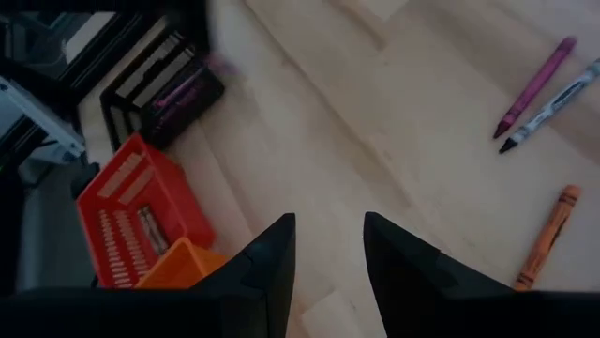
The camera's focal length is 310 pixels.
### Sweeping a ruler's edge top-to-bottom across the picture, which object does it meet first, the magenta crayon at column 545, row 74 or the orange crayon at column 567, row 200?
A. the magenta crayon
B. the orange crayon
A

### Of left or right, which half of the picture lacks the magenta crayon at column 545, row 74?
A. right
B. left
B

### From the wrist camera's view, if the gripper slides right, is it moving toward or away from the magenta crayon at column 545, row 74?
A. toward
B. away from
A

